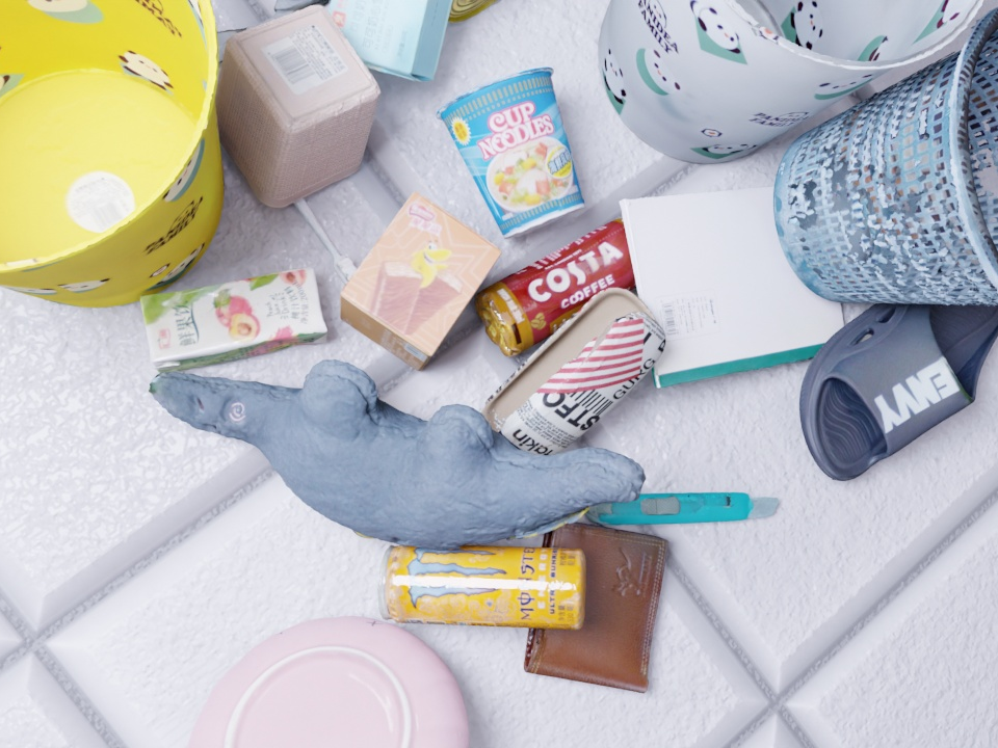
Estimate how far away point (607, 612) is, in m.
0.732
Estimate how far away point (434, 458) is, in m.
0.623
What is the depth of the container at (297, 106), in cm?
68.5
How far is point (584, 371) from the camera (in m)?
0.691
